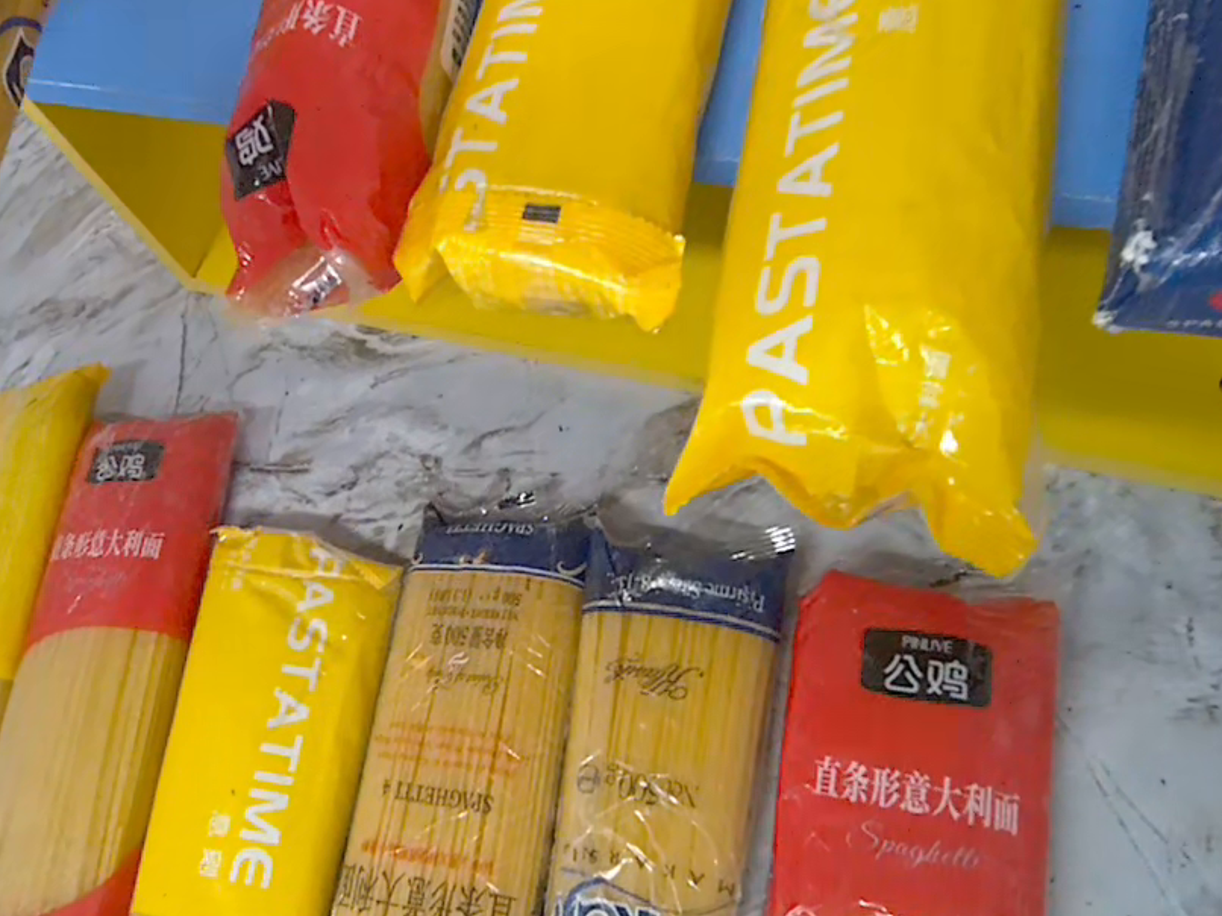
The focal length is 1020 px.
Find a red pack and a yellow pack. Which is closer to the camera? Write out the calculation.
Red pack: at (367, 8), depth: about 30.6 cm
Yellow pack: at (872, 361), depth: about 22.6 cm
Comparison: 22.6 < 30.6
Closer to the camera: yellow pack
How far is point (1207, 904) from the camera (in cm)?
31.5
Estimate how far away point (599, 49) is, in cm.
28.4
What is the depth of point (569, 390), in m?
0.453
